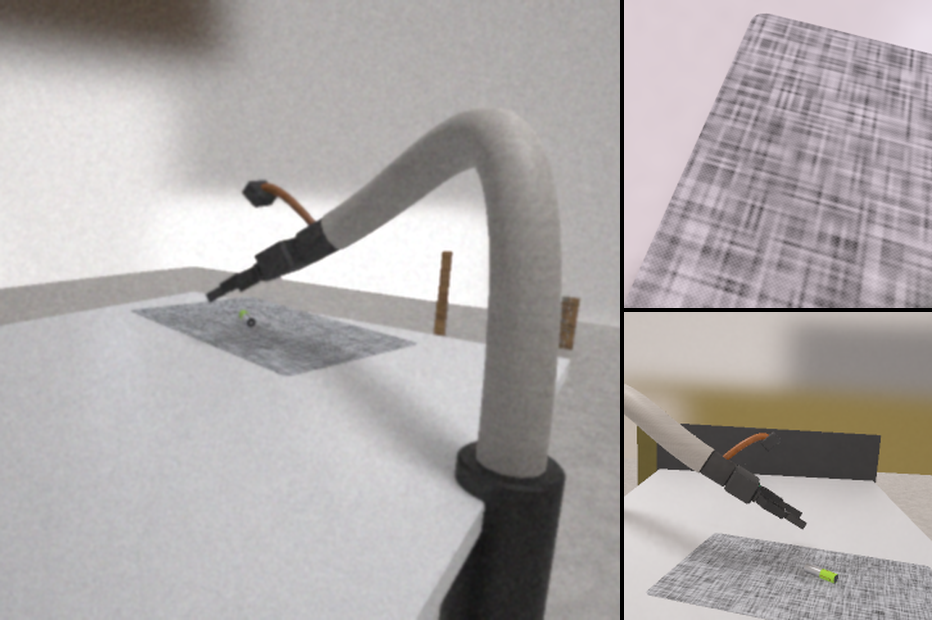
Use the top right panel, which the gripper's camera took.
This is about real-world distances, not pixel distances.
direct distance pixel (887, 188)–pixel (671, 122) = 122 mm
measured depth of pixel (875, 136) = 329 mm
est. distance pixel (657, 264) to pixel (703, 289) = 24 mm
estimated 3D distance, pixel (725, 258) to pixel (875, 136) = 120 mm
